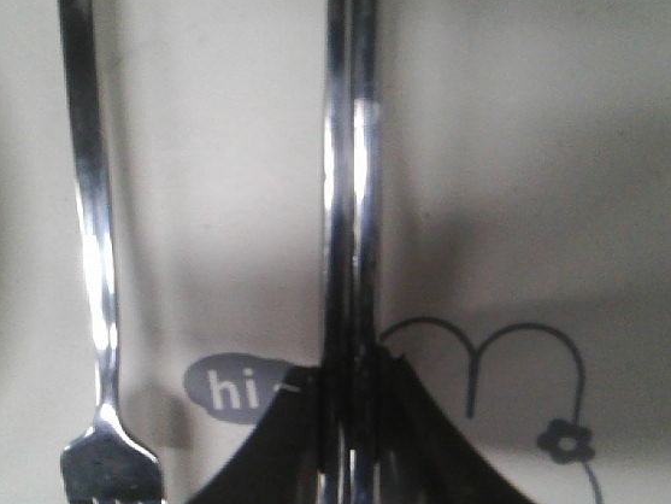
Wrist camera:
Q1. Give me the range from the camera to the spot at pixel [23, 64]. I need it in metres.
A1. 0.125 metres

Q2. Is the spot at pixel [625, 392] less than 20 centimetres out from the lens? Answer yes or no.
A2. yes

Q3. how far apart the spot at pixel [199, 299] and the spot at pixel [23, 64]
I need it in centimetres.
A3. 6.1 centimetres

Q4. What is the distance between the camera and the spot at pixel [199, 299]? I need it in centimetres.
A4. 13.4 centimetres

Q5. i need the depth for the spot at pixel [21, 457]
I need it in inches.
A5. 6.0 inches

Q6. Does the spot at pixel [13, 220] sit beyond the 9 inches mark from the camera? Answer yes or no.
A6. no

